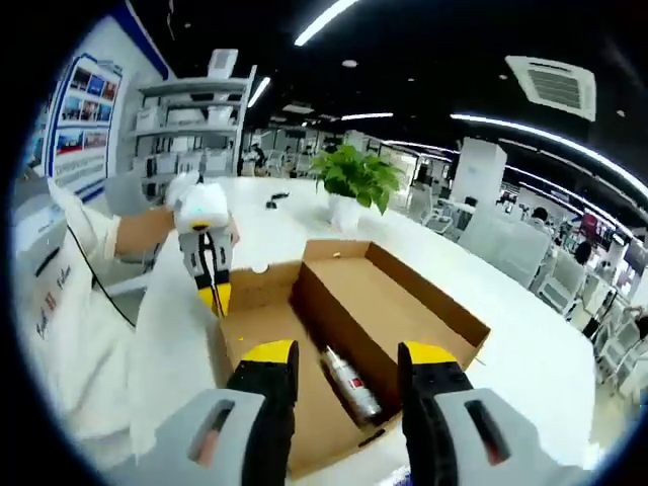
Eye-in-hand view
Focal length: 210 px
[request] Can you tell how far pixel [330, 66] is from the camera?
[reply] 3.091 meters
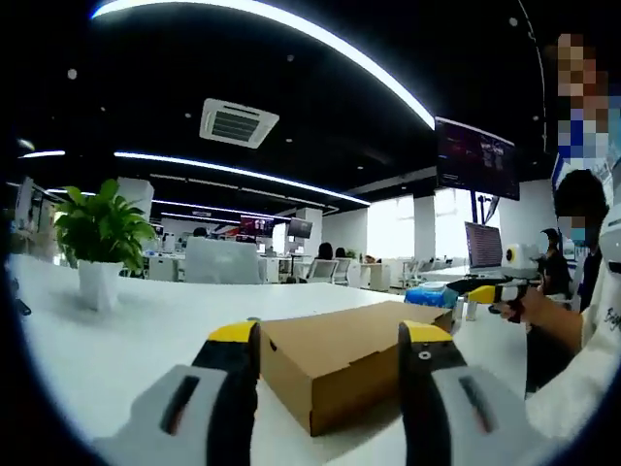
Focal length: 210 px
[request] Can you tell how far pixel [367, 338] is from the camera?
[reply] 0.218 meters
